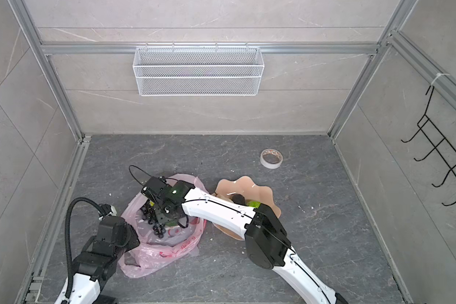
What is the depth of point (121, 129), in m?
1.233
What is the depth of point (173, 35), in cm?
90.6
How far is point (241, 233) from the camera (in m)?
0.595
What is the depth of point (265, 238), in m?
0.574
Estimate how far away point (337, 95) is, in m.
1.103
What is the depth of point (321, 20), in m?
0.877
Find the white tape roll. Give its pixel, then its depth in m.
(263, 163), 1.109 m
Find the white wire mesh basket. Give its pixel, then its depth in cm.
(157, 76), 89.4 cm
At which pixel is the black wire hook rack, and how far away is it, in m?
(432, 133), 0.757 m
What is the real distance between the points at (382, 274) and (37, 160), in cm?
121.9
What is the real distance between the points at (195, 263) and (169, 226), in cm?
15.1
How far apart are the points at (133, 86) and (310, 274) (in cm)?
77.2
